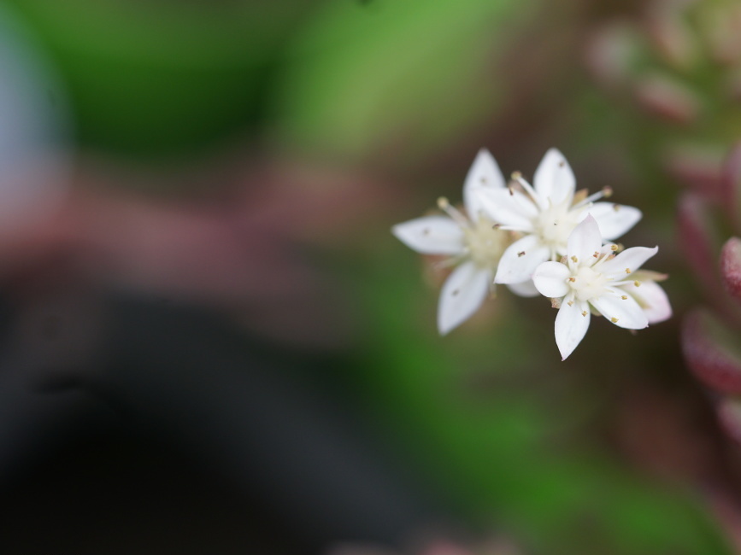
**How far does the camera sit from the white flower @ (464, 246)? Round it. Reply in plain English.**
The white flower @ (464, 246) sits 10 cm from the camera.

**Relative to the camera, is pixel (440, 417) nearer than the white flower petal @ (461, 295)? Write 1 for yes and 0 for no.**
0

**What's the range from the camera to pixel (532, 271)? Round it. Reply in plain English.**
The distance from the camera to pixel (532, 271) is 9 cm.

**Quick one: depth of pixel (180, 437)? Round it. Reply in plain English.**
Pixel (180, 437) sits 14 cm from the camera.

